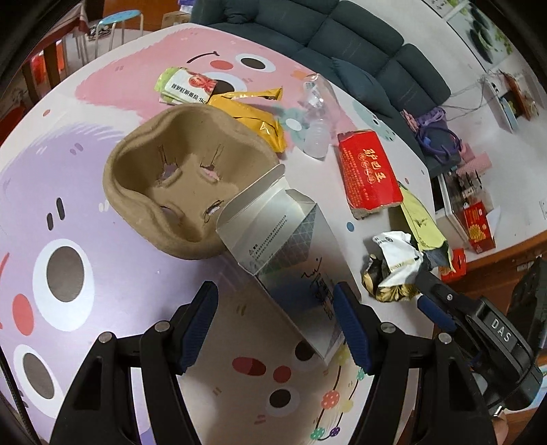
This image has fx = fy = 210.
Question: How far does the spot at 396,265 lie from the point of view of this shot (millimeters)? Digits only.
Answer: 151

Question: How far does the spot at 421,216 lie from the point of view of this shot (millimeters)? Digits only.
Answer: 179

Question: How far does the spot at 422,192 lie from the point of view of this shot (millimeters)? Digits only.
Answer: 311

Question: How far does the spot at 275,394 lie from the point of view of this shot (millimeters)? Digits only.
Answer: 118

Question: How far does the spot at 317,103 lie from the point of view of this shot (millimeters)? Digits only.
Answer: 199

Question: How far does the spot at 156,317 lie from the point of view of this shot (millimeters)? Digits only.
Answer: 109

